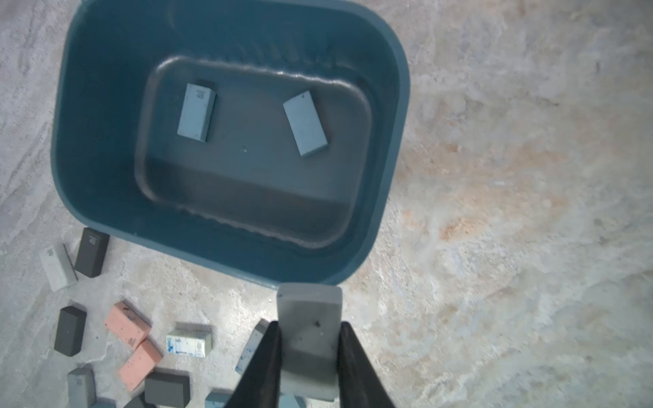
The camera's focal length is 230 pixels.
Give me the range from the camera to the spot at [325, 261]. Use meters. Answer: 0.172
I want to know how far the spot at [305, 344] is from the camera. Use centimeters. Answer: 8.4
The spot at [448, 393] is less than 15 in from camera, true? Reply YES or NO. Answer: YES
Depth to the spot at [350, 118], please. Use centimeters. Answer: 19.1
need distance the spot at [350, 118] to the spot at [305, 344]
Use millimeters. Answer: 161
